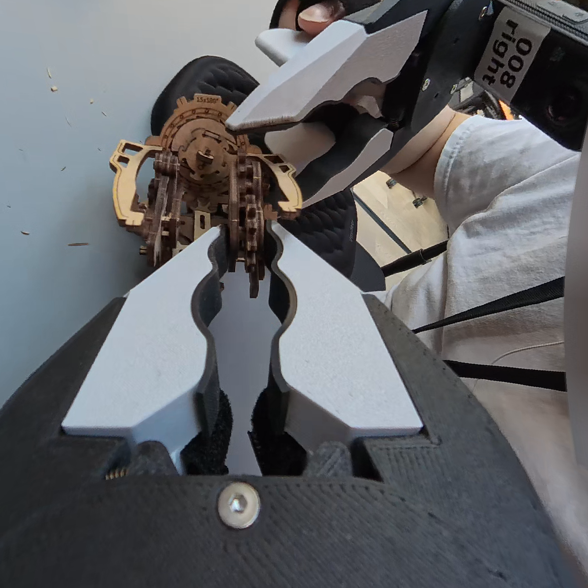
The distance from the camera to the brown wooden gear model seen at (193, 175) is 14.2 centimeters.
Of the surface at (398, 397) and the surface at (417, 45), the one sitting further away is the surface at (417, 45).
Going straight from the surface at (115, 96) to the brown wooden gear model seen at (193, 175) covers 8.6 centimeters.
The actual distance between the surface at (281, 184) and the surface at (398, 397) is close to 9.4 centimeters.
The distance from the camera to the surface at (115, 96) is 17.3 centimeters.
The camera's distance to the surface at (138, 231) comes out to 12.5 centimeters.
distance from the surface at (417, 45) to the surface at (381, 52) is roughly 4.0 centimeters
